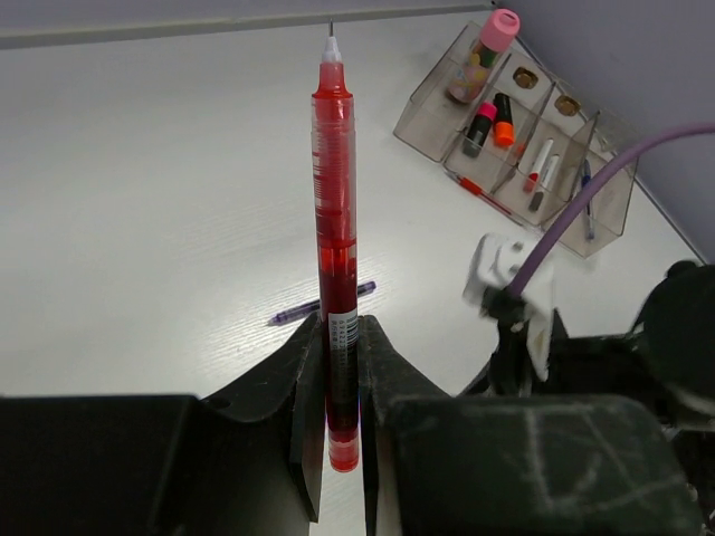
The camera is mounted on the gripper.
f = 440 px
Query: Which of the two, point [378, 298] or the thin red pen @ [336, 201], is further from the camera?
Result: Point [378, 298].
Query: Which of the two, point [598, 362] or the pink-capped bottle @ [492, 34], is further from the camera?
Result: The pink-capped bottle @ [492, 34].
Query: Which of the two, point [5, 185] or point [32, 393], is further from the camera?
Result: Point [5, 185].
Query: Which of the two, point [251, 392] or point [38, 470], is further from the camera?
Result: Point [251, 392].
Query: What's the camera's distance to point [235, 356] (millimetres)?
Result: 391 mm.
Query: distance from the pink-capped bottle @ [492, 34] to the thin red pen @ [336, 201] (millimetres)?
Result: 571 mm.
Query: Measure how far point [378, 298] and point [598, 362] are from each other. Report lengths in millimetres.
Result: 244 mm.
